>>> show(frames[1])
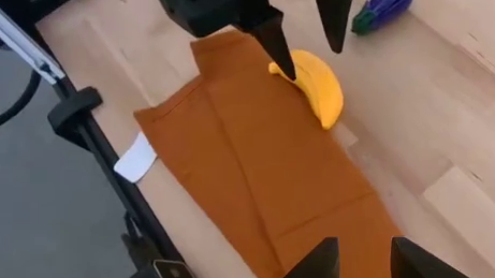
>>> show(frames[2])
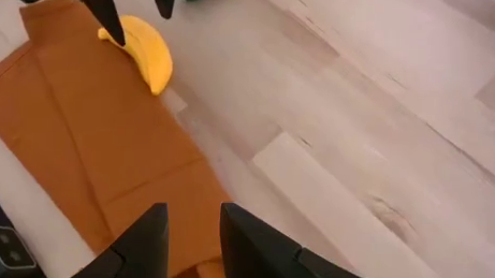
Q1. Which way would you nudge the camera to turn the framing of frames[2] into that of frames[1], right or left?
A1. left

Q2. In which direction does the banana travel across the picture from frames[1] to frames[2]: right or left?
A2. left

